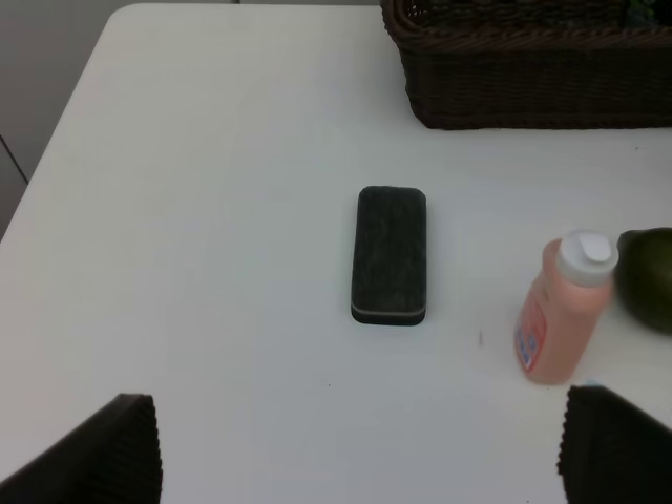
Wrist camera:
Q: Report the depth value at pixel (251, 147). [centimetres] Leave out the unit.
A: 53.3
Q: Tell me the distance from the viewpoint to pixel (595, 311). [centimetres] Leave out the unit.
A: 32.7
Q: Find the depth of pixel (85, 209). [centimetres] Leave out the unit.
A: 50.0
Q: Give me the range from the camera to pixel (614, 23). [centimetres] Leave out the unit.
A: 60.6
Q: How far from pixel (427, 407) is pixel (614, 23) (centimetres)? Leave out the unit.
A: 43.0
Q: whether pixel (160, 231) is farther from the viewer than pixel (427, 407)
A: yes
